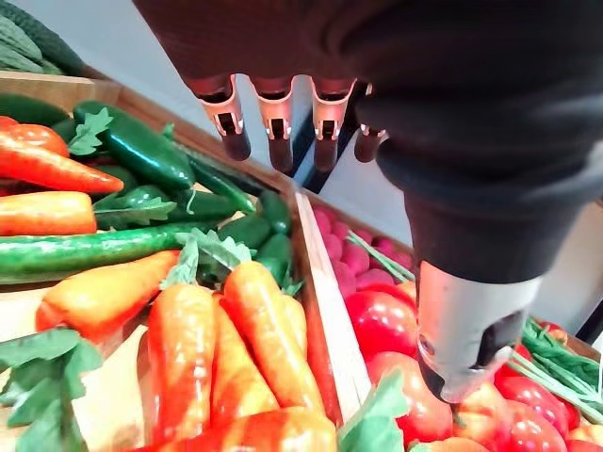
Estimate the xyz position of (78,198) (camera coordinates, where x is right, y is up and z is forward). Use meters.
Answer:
(-0.167, 0.025, 0.205)

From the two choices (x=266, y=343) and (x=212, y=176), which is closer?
(x=266, y=343)

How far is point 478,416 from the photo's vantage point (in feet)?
0.711

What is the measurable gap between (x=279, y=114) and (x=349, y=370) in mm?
156

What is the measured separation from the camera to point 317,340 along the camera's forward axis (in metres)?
0.196

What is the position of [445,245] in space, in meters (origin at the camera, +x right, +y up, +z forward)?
(0.029, -0.003, 0.061)

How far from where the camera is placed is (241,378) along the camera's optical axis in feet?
0.517

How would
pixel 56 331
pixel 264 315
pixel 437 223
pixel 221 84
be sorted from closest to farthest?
pixel 437 223
pixel 221 84
pixel 56 331
pixel 264 315

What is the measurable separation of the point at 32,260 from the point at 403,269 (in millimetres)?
368

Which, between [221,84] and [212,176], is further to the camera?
[212,176]

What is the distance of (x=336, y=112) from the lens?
130 millimetres

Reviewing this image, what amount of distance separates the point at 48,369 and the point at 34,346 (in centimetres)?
1.4

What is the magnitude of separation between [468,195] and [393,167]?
17mm

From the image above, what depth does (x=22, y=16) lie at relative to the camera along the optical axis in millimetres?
372

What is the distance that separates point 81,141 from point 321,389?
297 mm

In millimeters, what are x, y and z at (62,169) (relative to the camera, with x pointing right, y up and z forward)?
(-183, 48, 210)

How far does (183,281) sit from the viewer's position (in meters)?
0.206

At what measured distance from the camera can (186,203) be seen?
272mm

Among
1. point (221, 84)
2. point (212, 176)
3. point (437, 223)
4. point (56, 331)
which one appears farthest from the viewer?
point (212, 176)

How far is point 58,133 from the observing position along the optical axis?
27.8 cm

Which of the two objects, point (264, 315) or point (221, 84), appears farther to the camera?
point (264, 315)

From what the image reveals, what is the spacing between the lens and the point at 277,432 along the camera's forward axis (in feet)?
0.298

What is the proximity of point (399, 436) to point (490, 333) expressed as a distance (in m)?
0.090
